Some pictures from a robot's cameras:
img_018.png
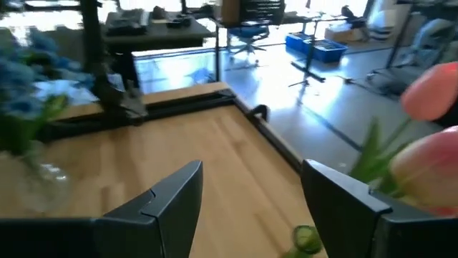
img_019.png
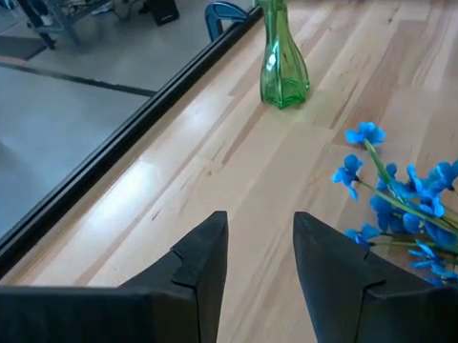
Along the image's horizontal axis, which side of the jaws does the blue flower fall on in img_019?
right
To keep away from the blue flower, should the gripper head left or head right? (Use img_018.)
right
